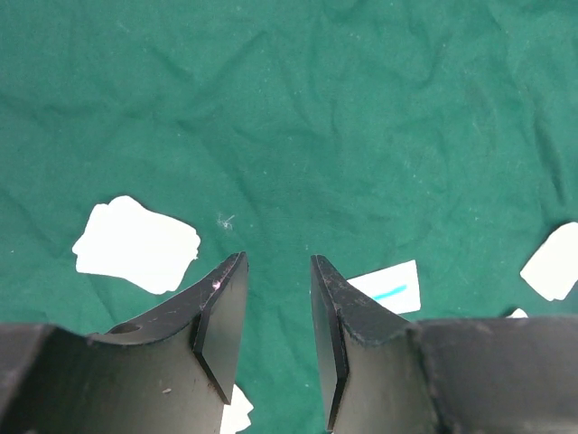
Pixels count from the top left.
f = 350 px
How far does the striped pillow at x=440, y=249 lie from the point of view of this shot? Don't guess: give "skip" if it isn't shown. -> skip
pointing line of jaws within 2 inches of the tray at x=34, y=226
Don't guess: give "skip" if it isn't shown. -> skip
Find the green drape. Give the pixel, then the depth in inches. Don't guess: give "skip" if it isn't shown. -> x=316, y=108, 9.9 inches
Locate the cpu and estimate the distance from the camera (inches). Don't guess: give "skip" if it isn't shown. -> skip
